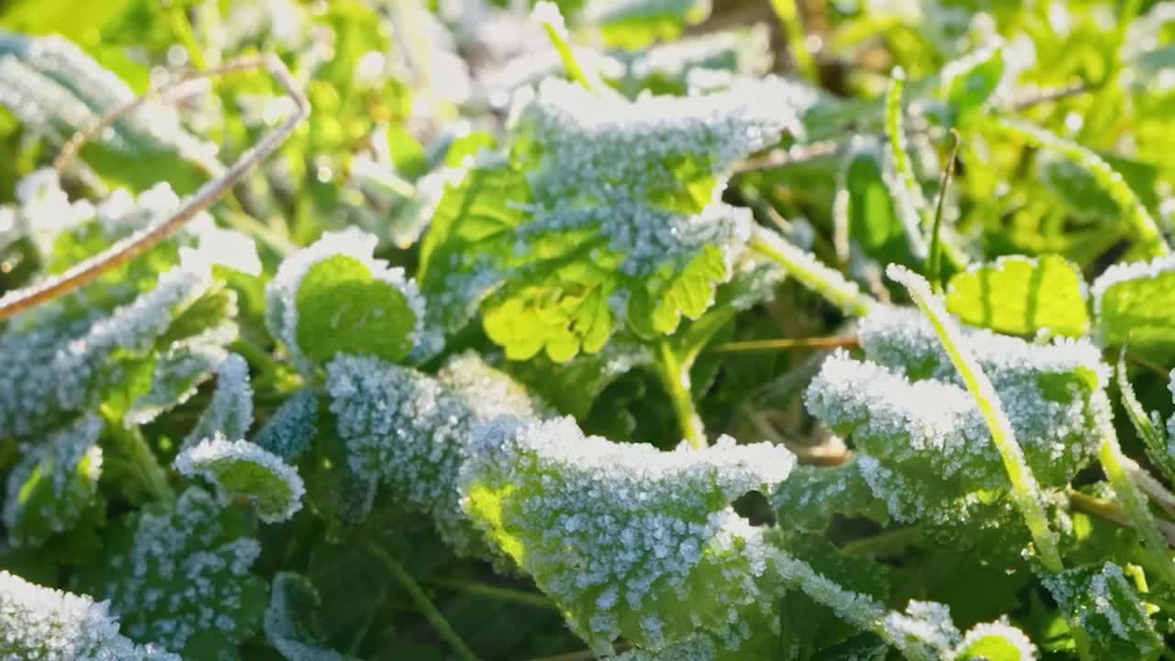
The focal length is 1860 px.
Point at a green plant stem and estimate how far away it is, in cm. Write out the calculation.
Location: (990, 415)
Edge pixels: (900, 267), (1062, 568)
Span in pixels = sqrt((1062 - 900)^2 + (568 - 267)^2) = 342 px
Physical span ≈ 3.2 cm
Distance = focal length * physical span / span in pixels = 1860 * 3.2 / 342 = 17.4 cm
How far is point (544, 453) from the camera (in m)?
0.175
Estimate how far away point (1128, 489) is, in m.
0.185
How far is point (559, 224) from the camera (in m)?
0.207
